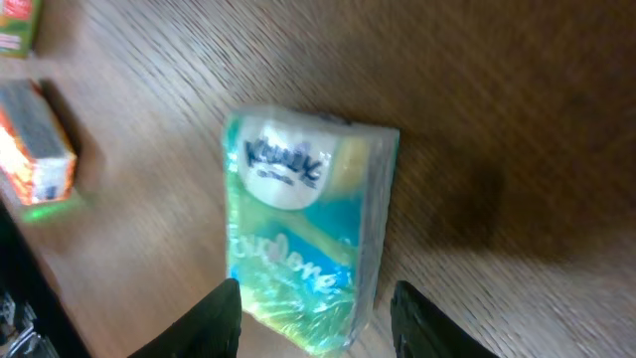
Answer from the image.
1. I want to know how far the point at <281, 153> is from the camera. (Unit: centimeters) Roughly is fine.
9 cm
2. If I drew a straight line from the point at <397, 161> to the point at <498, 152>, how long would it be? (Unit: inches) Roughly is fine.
1 in
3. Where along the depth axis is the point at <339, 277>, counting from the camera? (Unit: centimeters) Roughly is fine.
9 cm
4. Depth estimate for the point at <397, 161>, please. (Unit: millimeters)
102 mm
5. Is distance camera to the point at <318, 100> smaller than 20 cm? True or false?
True
